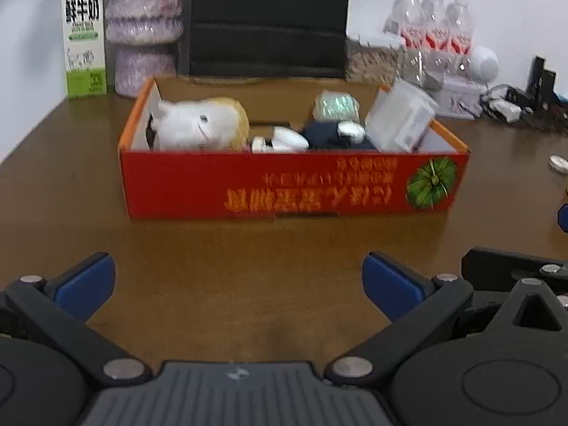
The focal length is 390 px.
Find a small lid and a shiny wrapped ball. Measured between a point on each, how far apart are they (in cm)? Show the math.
Small lid: pixel (559, 165), depth ≈ 47.1 cm
Shiny wrapped ball: pixel (334, 107), depth ≈ 49.0 cm
Offset in the image plane ≈ 39.9 cm
Depth offset = 49.0 − 47.1 = 1.9 cm
Distance = √(offset in the image plane² + depth offset²) = √(39.9² + 1.9²) = 39.9 cm
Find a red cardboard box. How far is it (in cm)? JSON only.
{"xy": [290, 183], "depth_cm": 33.0}
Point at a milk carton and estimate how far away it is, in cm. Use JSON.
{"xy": [82, 39], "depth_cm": 60.6}
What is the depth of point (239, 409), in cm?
5.0
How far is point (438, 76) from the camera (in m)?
0.66
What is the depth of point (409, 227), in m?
0.34
